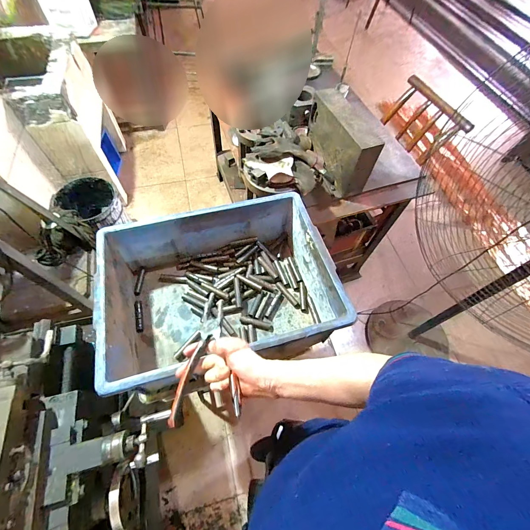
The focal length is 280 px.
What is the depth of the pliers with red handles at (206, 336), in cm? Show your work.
Edges: (218, 301), (237, 417)
True size ≈ 18.5 cm
Size in the image = √((237 - 218)² + (417 - 301)²) = 118 px
Depth = focal length × true size / size in the image = 280 × 18.5 / 118 = 43.9 cm
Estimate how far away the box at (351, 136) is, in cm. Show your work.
Edges: (315, 90), (361, 191)
True size ≈ 37.7 cm
Size in the image = √((361 - 315)² + (191 - 90)²) = 111 px
Depth = focal length × true size / size in the image = 280 × 37.7 / 111 = 95.1 cm
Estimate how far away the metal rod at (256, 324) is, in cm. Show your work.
Edges: (239, 318), (273, 327)
True size ≈ 8.6 cm
Size in the image = √((273 - 239)² + (327 - 318)²) = 35 px
Depth = focal length × true size / size in the image = 280 × 8.6 / 35 = 68.8 cm
